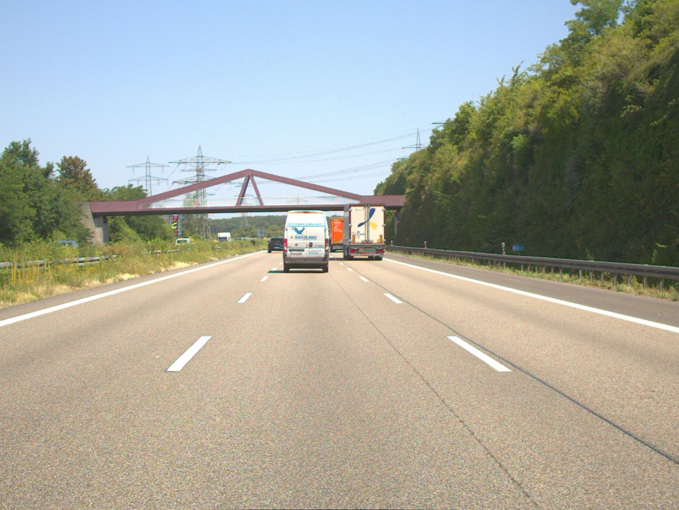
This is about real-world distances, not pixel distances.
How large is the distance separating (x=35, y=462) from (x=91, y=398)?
3867 mm

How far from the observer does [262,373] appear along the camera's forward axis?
1623 centimetres

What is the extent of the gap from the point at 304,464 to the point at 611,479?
2.02 m

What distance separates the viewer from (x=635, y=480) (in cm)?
914

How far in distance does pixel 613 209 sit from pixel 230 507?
5563 cm

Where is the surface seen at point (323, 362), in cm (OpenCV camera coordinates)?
(-20, 130, 1770)

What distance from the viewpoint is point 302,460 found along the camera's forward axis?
32.6 ft

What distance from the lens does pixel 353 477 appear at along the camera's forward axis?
9251 millimetres

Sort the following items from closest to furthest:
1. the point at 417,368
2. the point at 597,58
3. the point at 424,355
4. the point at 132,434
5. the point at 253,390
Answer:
the point at 132,434
the point at 253,390
the point at 417,368
the point at 424,355
the point at 597,58

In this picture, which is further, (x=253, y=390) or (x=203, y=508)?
(x=253, y=390)

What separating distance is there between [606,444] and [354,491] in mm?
2676

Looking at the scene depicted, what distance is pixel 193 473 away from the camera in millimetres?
9444

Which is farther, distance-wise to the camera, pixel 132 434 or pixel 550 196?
pixel 550 196

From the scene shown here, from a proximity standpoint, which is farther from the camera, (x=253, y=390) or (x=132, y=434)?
(x=253, y=390)

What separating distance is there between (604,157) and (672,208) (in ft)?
50.0

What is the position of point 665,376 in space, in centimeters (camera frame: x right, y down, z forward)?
(362, 134, 1621)

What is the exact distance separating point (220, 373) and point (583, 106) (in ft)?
191

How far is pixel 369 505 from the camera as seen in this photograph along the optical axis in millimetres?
8301

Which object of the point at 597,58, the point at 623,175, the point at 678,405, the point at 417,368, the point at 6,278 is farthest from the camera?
the point at 597,58

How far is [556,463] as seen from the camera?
32.4 feet

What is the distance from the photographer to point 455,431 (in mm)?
11506

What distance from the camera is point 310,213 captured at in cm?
6320

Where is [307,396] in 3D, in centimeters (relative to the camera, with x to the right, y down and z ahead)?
(-30, 134, 1390)
